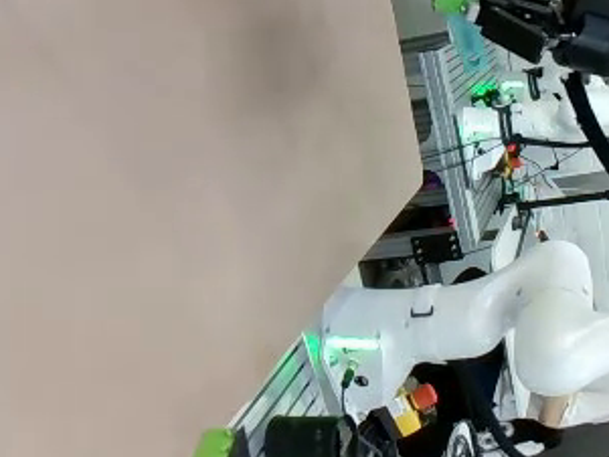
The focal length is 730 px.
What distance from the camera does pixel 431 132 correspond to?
2.035 metres

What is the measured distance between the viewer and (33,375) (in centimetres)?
41.0

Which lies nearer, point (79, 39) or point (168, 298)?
point (79, 39)

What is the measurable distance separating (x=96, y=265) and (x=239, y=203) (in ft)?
0.654

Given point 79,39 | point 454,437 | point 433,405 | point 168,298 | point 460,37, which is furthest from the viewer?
point 454,437

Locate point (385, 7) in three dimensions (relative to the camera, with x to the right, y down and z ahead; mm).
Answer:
(114, -331, 1057)

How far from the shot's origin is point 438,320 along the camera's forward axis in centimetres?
101.2

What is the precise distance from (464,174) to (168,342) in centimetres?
161.2

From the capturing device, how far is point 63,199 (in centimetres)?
45.1

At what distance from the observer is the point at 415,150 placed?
3.743ft

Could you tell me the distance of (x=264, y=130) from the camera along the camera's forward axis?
27.57 inches

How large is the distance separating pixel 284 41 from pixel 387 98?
0.320 meters

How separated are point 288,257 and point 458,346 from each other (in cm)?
39.0

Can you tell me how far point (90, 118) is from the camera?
1.573ft

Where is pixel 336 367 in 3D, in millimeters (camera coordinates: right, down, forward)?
(44, 201, 1052)

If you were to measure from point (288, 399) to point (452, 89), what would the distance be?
130.2 cm

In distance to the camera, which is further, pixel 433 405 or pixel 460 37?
pixel 433 405

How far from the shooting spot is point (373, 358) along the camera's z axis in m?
1.044

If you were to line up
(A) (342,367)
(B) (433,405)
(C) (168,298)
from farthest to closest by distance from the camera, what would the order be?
(B) (433,405)
(A) (342,367)
(C) (168,298)

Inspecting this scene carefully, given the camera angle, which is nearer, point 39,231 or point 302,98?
point 39,231

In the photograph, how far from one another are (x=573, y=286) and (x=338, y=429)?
37.5 cm

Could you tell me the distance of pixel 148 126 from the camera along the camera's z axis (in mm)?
538

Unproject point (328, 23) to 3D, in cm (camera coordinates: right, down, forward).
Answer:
(2.5, -24.7, 86.2)
